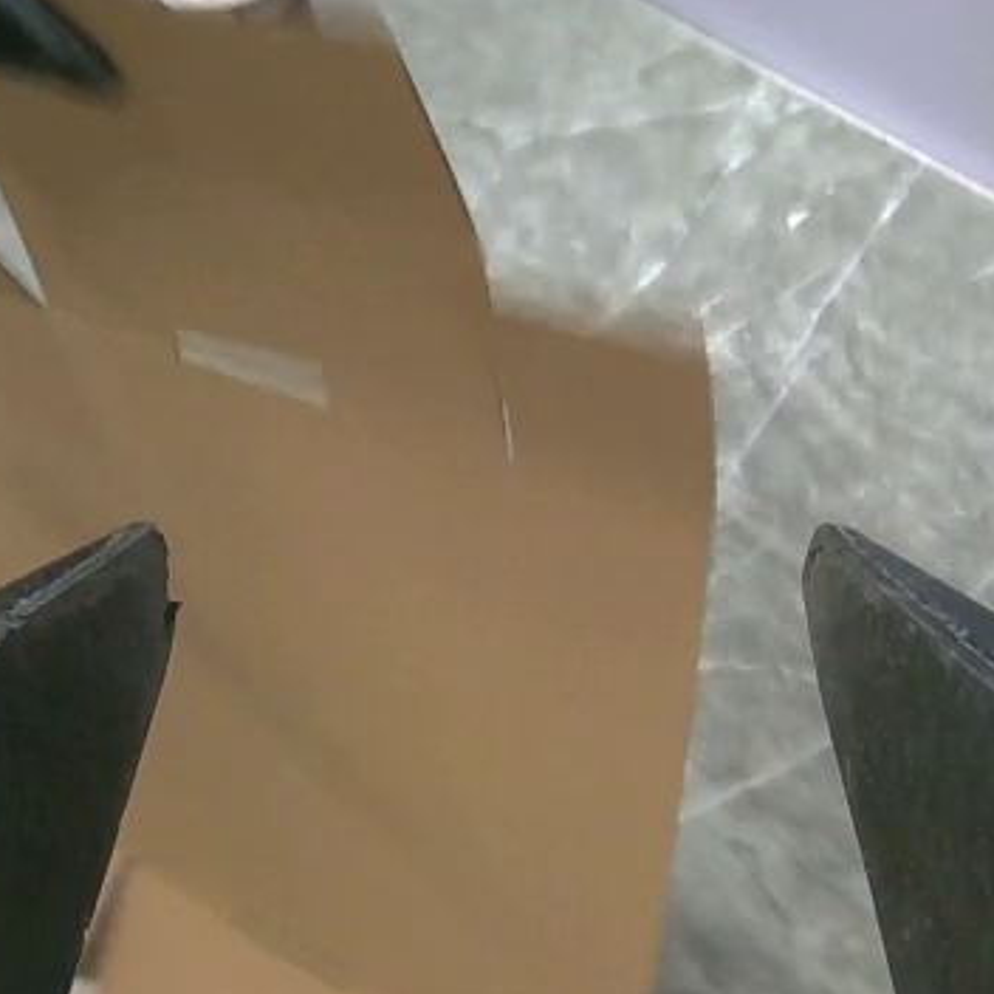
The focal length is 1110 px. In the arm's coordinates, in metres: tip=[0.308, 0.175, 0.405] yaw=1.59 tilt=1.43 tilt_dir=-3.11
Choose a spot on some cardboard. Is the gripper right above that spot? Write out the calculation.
Cardboard: pixel (430, 504)
Where the gripper would land: (593, 929)
Offset right in the picture ≈ -0.033 m
Offset up in the picture ≈ 0.081 m
Picture right, in the arm's axes = (cos(yaw), sin(yaw)) = (cos(1.59), sin(1.59)) = (-0.019, 1.000)
Picture up, in the arm's axes = (-sin(yaw), cos(yaw)) = (-1.000, -0.019)
Move = offset right * picture right + offset up * picture up = -0.033 * (-0.019, 1.000) + 0.081 * (-1.000, -0.019) = (-0.080, -0.035) m
New position = tip + move = (0.308, 0.175) + (-0.080, -0.035) = (0.228, 0.140) m
Distance to move = sqrt((-0.080)^2 + (-0.035)^2) = 0.087 m
Lined up (within 0.02 m)? 0.087 >= 0.02, so no
